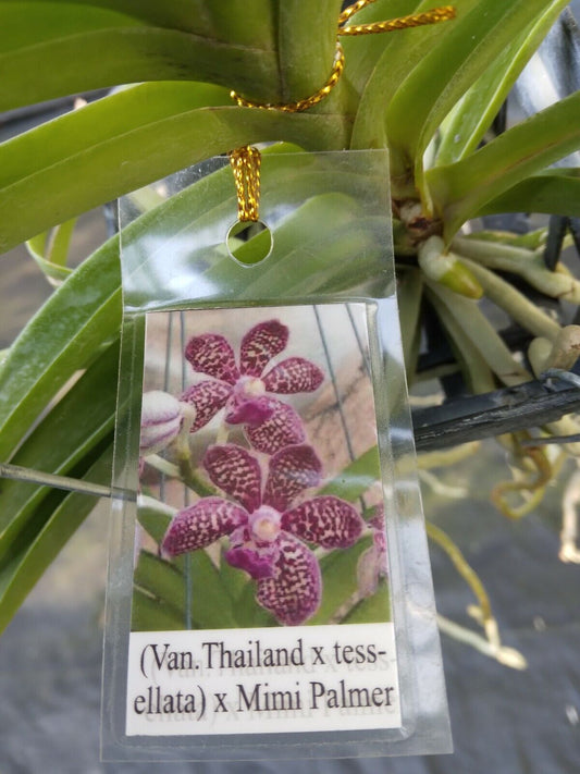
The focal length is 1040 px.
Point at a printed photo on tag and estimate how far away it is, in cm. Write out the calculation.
Position in the image: (260, 528)
Edges: (257, 309), (260, 731)
Size in pixels = √((260 - 257)² + (731 - 309)²) = 422 px
Actual size ≈ 6.8 cm
Distance = focal length × actual size / size in pixels = 1040 × 6.8 / 422 = 16.8 cm
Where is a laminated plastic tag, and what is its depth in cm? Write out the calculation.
Position in the image: (268, 477)
Edges: (263, 155), (276, 756)
Size in pixels = √((276 - 263)² + (756 - 155)²) = 601 px
Actual size ≈ 9.8 cm
Distance = focal length × actual size / size in pixels = 1040 × 9.8 / 601 = 17.0 cm
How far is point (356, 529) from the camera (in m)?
0.166
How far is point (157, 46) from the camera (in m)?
0.160
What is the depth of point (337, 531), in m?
0.166
